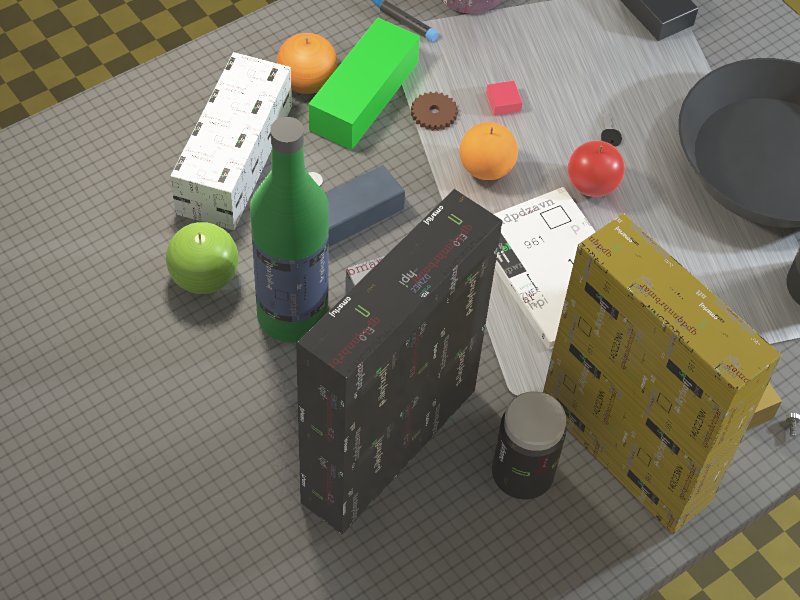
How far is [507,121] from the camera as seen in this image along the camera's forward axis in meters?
1.783

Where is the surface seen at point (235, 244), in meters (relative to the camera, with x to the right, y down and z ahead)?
(-0.175, -0.059, 1.619)

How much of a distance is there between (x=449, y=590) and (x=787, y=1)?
6.156ft

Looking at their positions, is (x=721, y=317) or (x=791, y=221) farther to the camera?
(x=791, y=221)

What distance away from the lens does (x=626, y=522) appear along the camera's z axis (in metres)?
1.504

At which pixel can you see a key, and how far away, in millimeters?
[610, 132], 1775 millimeters

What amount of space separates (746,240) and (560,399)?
32.7 cm

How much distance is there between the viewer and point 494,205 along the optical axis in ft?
5.620

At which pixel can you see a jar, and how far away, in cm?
[529, 445], 142.1 cm

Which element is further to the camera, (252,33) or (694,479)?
(252,33)

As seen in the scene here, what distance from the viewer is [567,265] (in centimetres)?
165.2

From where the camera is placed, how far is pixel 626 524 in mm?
1503

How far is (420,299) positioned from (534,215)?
0.436 m

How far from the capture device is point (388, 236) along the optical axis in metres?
1.686

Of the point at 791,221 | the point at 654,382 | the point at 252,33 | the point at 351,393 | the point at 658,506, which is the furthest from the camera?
the point at 252,33

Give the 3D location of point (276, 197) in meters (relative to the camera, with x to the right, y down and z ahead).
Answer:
(-0.116, -0.096, 1.428)

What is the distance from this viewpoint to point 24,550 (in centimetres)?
146.1

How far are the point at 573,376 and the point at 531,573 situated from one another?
0.638 ft

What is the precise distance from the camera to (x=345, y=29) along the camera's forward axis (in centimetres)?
185.8
